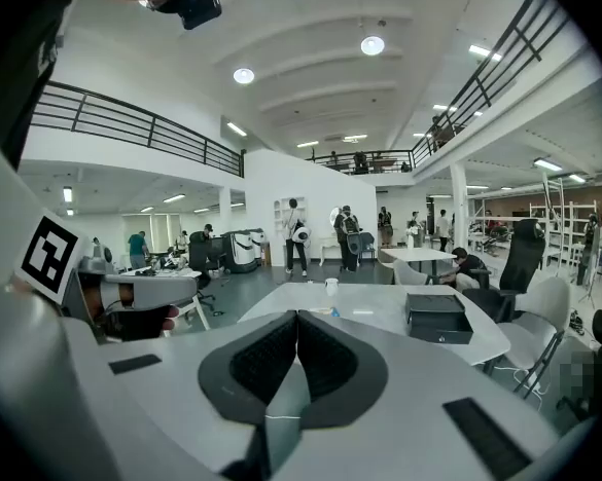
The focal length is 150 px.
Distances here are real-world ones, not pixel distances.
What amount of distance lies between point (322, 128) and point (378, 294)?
8519mm

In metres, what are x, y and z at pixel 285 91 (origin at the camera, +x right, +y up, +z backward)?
(-0.557, 5.657, -4.502)

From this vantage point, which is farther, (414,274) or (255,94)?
(255,94)

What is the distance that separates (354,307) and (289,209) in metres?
3.97

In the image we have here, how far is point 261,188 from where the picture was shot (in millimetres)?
4641

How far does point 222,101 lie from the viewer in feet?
12.23

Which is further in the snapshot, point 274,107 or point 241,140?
point 241,140

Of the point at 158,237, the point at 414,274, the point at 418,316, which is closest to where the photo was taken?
the point at 418,316

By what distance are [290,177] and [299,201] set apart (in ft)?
2.65

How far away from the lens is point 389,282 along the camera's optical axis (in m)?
2.72

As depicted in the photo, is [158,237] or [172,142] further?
[158,237]

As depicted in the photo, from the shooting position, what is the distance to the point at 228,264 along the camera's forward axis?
3.74 meters

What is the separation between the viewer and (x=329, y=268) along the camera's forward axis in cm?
388.3

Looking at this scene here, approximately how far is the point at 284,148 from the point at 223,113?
4.44 meters

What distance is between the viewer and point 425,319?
1.650 feet

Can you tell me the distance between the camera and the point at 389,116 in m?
5.51

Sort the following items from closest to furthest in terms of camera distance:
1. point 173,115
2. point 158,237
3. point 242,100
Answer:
point 173,115, point 242,100, point 158,237

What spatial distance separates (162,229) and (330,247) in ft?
27.56

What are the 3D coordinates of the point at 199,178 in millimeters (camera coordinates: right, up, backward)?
(-2473, 1506, -3201)

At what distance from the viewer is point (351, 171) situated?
579.8 cm

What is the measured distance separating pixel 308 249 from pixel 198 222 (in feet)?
22.10

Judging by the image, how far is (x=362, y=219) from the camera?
4.06 m

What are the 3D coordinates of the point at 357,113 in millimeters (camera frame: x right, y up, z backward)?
(2602, 5737, -5620)
